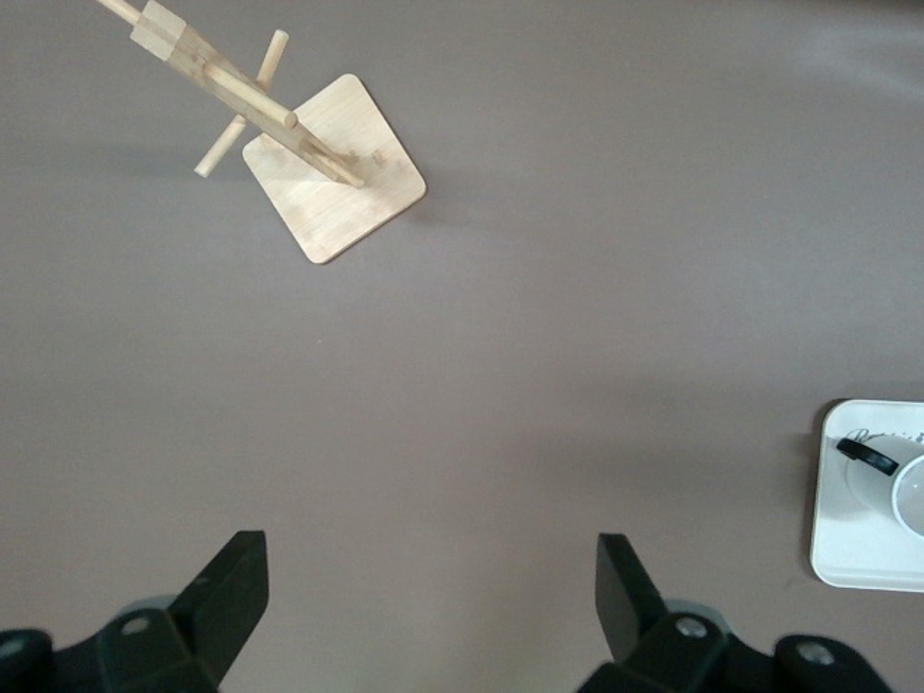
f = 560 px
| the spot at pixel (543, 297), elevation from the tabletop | 0.0 centimetres |
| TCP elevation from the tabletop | 48.9 centimetres |
